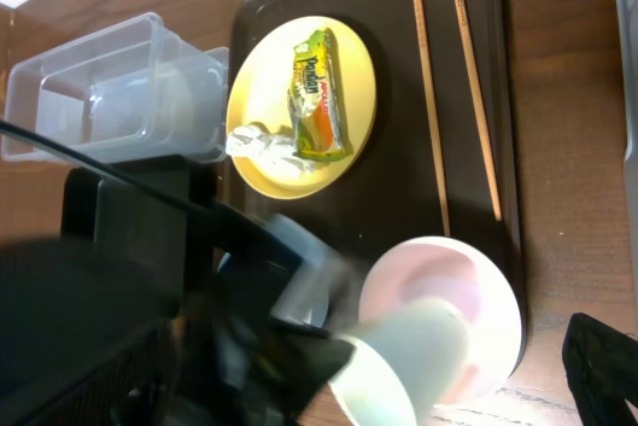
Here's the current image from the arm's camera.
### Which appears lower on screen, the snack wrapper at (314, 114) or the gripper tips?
the gripper tips

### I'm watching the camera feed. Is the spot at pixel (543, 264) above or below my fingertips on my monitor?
above

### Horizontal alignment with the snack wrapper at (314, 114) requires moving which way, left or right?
left

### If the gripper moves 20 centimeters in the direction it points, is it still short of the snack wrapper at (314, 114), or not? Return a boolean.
true

